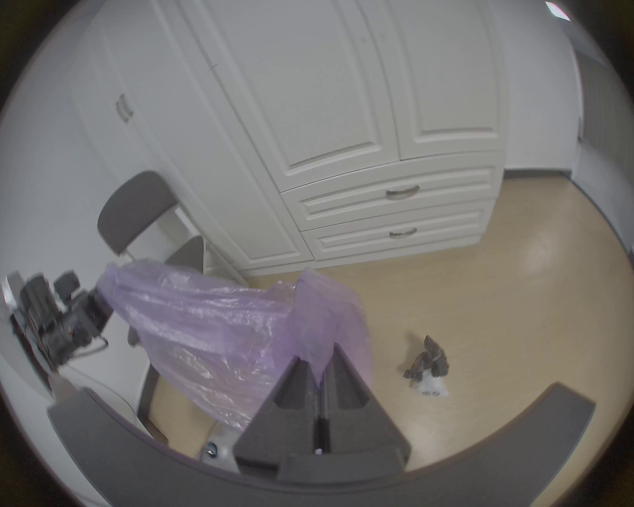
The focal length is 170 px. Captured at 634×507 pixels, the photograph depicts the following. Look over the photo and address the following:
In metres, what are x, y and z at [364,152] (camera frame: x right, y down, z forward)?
(0.135, -0.288, 0.437)

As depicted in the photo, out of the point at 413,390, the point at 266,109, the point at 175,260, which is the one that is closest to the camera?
the point at 266,109

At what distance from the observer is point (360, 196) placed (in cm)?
54.1

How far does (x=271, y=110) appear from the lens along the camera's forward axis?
36.3cm

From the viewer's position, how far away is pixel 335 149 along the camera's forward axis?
0.437m

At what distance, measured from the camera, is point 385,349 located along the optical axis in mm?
524

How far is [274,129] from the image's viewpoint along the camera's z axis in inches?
15.88

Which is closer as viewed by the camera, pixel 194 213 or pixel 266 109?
pixel 266 109

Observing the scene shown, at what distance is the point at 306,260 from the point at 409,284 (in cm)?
47.4

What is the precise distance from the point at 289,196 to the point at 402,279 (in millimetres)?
558

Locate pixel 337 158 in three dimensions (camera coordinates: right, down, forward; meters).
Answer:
(0.060, -0.277, 0.459)

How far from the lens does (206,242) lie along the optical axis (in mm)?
703

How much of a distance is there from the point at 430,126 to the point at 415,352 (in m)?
0.689

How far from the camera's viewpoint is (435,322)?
1.689ft

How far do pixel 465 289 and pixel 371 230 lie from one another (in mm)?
449

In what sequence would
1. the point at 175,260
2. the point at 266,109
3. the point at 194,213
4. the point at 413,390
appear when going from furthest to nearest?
the point at 194,213, the point at 175,260, the point at 413,390, the point at 266,109

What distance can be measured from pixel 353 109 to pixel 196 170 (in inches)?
21.59

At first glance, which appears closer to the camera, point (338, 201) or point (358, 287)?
point (338, 201)

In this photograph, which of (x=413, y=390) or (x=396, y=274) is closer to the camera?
(x=413, y=390)

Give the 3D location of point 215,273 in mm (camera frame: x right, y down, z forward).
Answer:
(-664, 126, 1015)

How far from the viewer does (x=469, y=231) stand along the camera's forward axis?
576 mm

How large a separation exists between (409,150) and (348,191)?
0.225 meters

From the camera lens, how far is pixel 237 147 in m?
0.443
